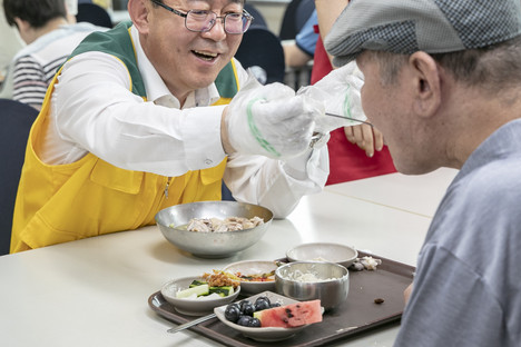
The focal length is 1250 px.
> Longest visible extent of the stainless steel bowl at (212,238)? No need to be exact.
0.2 m
> How far away from the viewer does the gray houndstooth flat cap at (430,9) sit? No need to be exact.
1.6 m
> How far away does the small white dish at (262,330) sit from the point where this was shot? No need to be exact.
1.7 m
